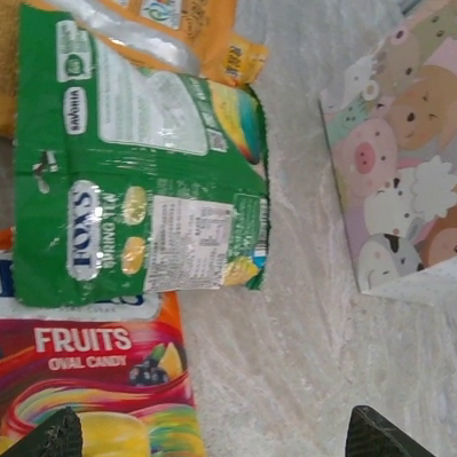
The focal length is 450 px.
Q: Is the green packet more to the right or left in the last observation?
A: Left.
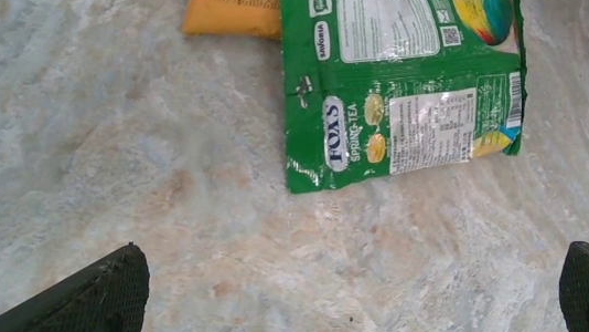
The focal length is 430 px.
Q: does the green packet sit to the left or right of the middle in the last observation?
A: Right.
